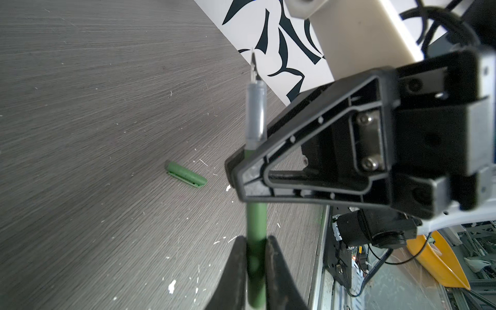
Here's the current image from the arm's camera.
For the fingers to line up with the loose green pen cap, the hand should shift 9.8 cm left.
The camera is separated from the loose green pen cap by 25.2 cm.
